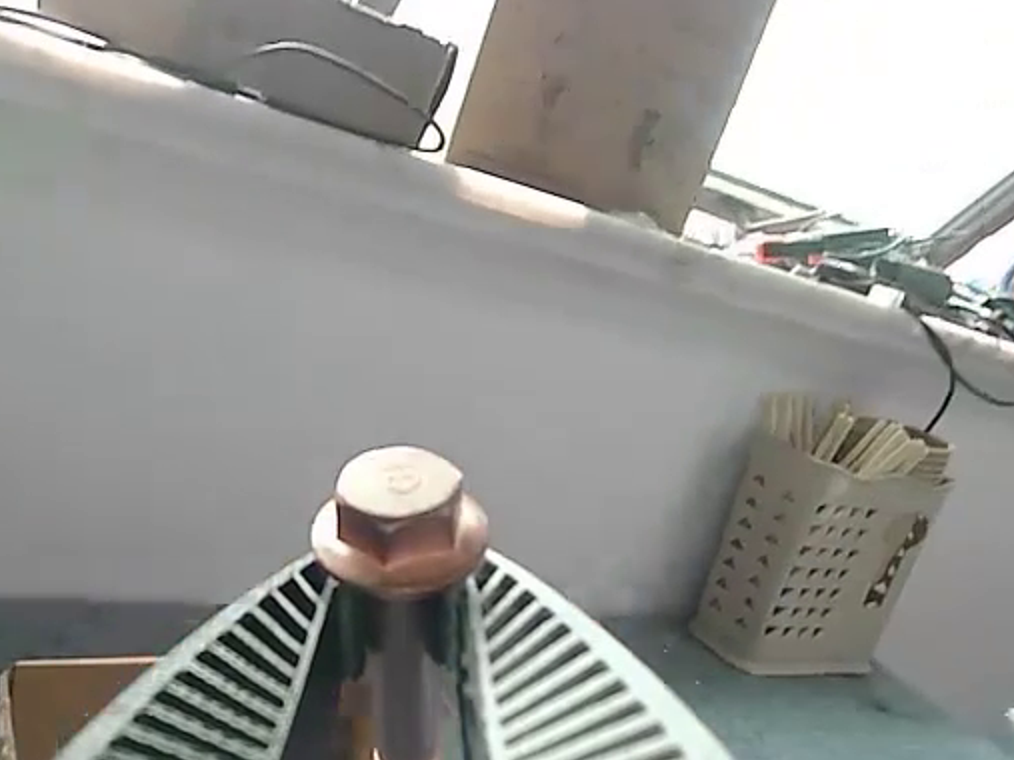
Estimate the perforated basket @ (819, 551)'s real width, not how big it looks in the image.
It's about 13.8 centimeters across.
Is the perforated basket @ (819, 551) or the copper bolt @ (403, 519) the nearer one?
Looks like the copper bolt.
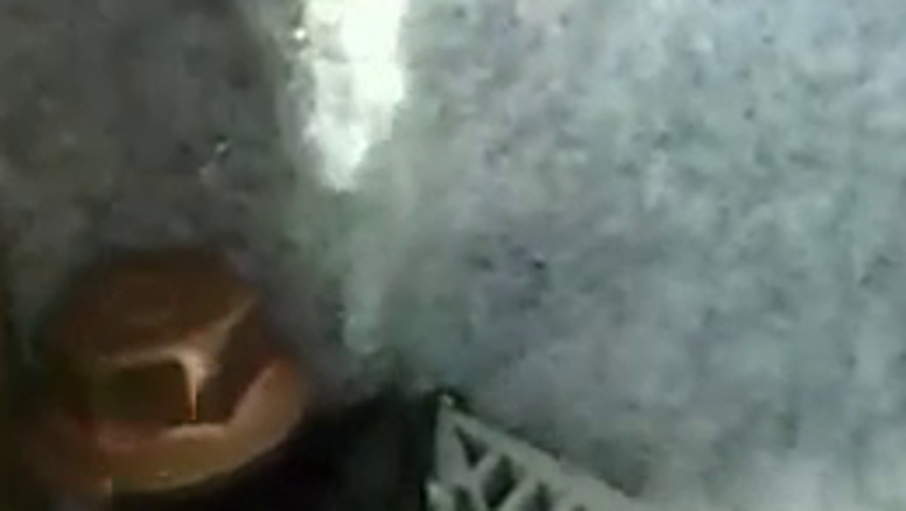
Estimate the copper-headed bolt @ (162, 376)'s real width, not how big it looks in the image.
It's about 1.8 centimeters across.
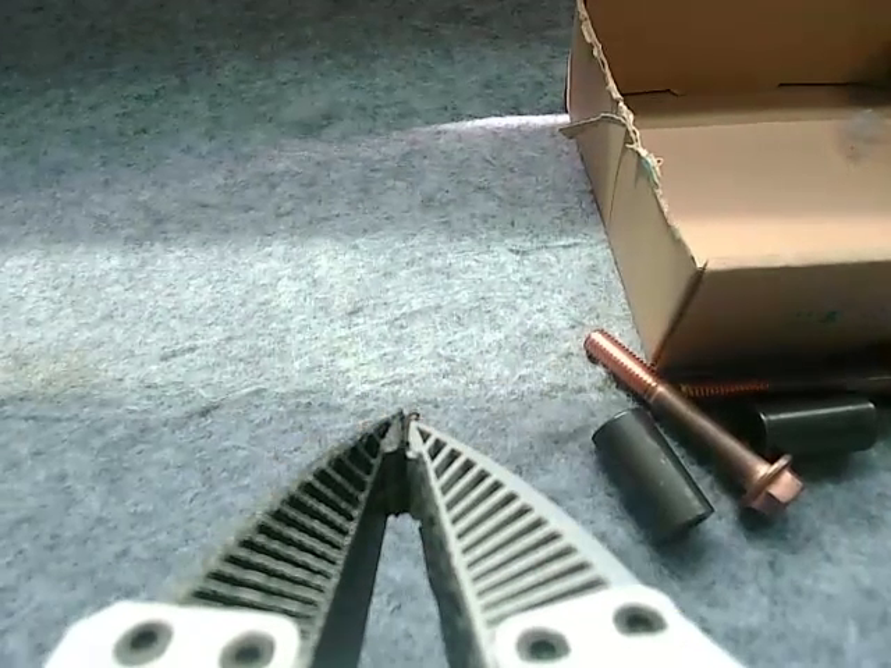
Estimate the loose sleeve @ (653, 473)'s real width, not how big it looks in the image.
It's about 1.8 centimeters across.
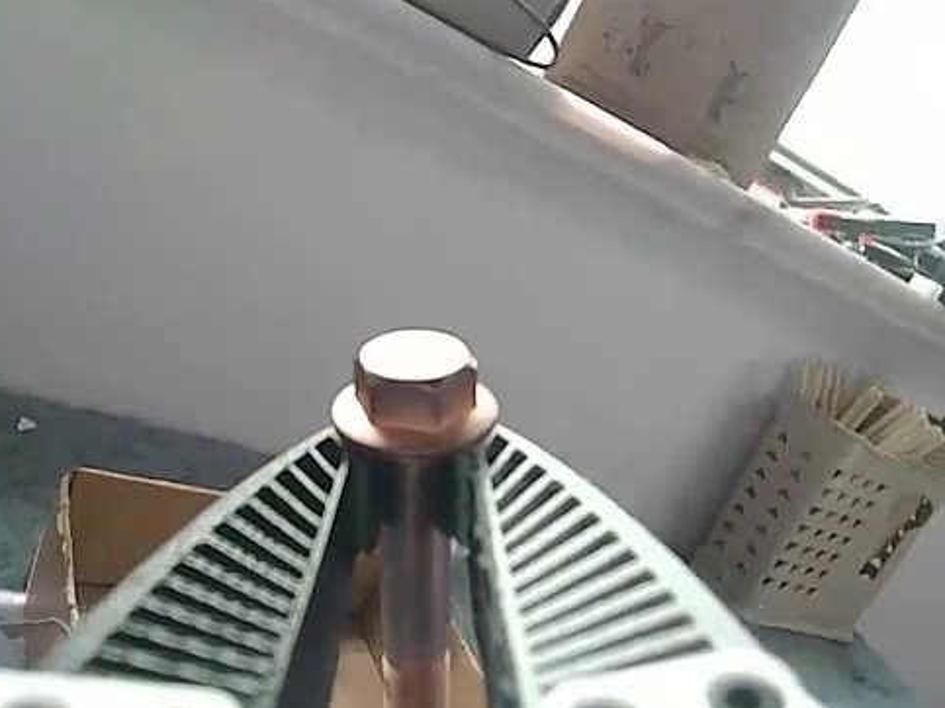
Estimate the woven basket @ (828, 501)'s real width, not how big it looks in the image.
It's about 13.5 centimeters across.
